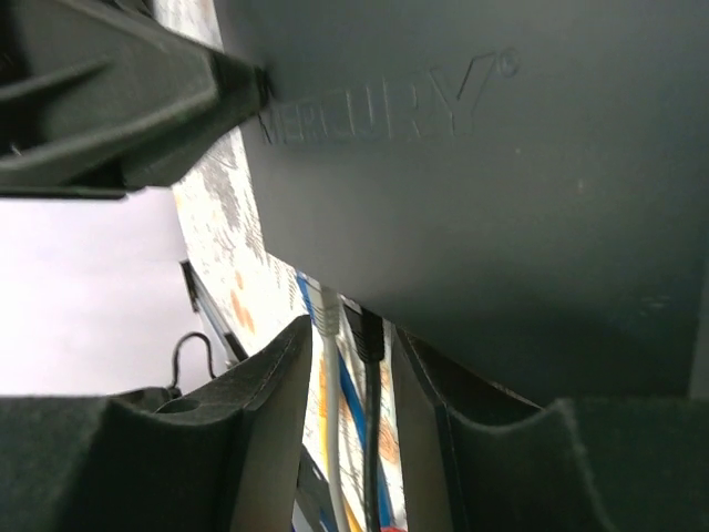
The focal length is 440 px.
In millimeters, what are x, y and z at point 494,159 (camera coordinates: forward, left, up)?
(68, -22, 18)

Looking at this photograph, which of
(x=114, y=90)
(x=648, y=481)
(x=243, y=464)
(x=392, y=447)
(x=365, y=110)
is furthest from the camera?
(x=392, y=447)

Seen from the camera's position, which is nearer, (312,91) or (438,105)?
(438,105)

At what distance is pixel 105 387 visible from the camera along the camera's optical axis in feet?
2.269

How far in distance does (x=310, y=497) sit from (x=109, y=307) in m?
0.451

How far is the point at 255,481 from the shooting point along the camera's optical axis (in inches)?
2.66

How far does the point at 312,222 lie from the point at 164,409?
7.8 centimetres

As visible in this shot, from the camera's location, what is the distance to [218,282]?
0.467 metres

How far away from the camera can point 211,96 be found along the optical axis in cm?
11.6

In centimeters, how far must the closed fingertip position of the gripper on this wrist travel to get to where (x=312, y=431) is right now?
18.1

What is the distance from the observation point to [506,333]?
0.259 ft

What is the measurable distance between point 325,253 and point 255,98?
0.169ft

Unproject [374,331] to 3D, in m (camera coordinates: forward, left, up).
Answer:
(0.144, -0.007, -0.020)

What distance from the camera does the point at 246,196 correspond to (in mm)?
279

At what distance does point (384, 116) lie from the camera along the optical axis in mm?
86

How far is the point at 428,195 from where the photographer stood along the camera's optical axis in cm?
8.5

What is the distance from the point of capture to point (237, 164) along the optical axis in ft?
0.903

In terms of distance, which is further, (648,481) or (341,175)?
(341,175)

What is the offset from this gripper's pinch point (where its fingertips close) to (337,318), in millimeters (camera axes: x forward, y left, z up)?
(21, 5, 1)

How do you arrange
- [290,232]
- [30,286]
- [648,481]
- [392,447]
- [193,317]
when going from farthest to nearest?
[193,317]
[30,286]
[392,447]
[290,232]
[648,481]

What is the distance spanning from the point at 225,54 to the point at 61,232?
22.47 inches

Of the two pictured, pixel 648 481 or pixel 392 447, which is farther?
pixel 392 447

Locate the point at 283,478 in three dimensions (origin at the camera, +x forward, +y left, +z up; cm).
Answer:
(9.2, 1.5, -4.4)

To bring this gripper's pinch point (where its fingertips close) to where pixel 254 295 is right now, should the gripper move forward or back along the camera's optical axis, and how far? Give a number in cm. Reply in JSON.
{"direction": "forward", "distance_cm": 19.0}

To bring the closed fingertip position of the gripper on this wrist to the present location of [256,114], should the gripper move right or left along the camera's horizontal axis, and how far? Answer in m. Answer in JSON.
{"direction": "left", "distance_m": 0.030}

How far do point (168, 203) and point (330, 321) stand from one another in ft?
1.792

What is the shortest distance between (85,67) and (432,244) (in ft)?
0.383
